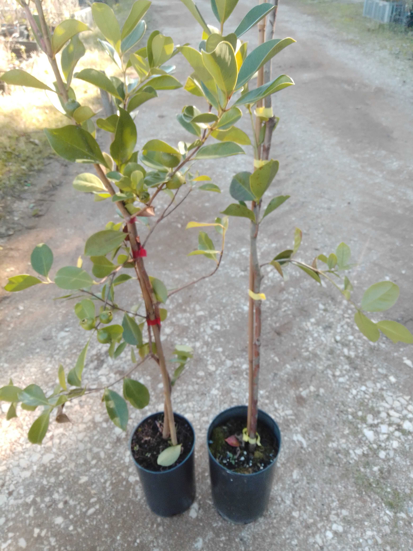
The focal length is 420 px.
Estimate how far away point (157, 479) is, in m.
1.416
